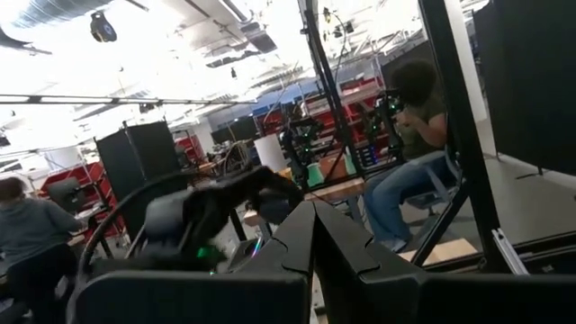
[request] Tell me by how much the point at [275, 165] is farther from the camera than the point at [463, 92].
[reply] 1.49 metres
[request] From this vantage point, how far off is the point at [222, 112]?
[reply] 5.29 metres
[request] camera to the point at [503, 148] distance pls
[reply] 3.51 metres
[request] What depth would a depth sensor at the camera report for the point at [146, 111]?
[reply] 4.91 metres
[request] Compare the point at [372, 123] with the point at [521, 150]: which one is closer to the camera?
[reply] The point at [372, 123]
